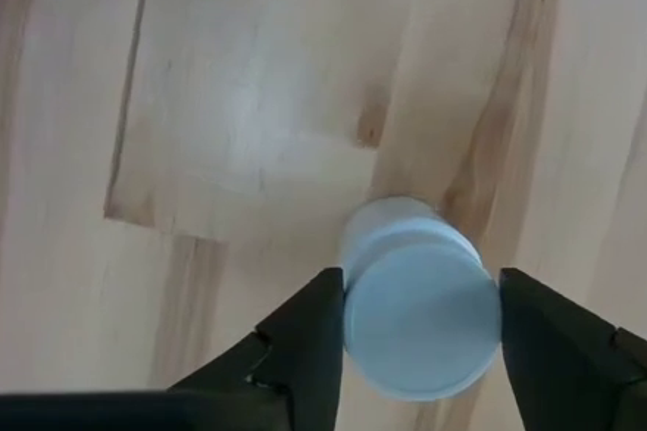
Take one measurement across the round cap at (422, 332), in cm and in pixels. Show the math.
True size ≈ 3.5 cm
Edge pixels: (422, 244), (422, 400)
Size in pixels = 400 − 244 = 156 px
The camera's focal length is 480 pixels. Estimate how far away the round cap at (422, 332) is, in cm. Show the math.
Depth = focal length × true size / size in pixels = 480 × 3.5 / 156 = 10.8 cm
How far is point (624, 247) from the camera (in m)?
0.177
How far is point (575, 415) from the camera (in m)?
0.074
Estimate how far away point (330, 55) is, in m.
0.162
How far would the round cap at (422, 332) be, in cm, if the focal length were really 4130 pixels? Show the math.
Depth = focal length × true size / size in pixels = 4130 × 3.5 / 156 = 92.7 cm
